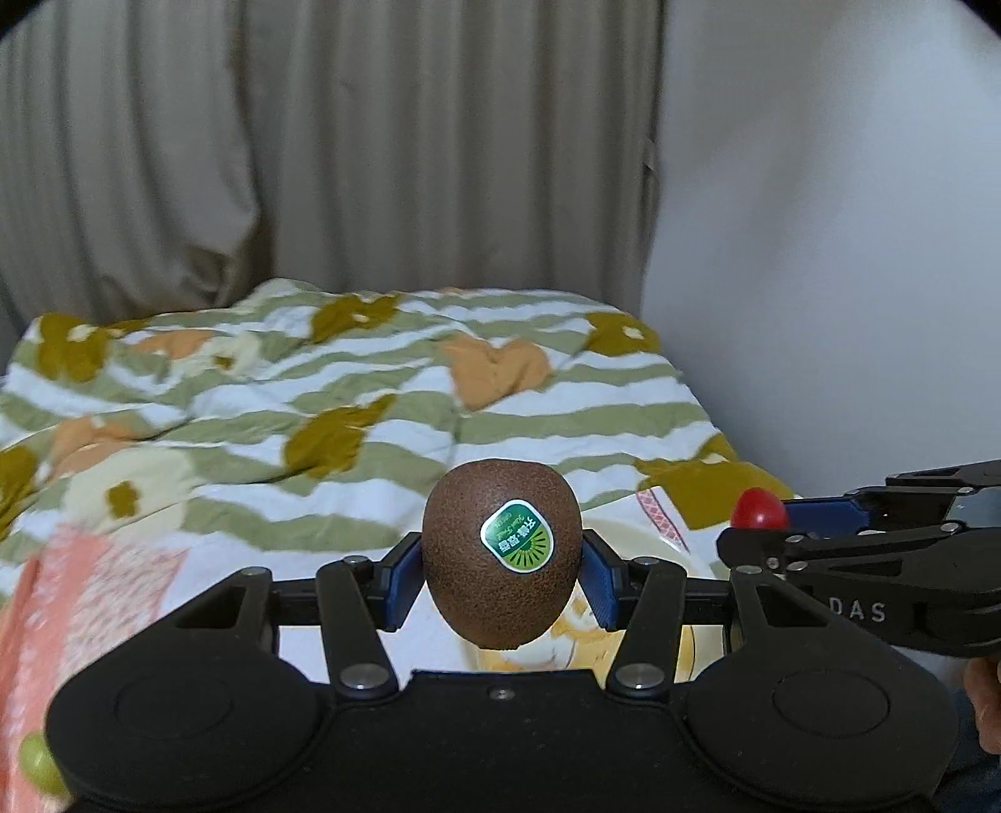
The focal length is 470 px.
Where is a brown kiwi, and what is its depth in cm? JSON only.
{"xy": [495, 538], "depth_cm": 12.7}
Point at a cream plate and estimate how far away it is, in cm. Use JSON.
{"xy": [650, 539], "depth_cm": 36.1}
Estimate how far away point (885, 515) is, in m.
0.154
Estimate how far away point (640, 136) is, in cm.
105.4
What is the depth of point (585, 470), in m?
0.674
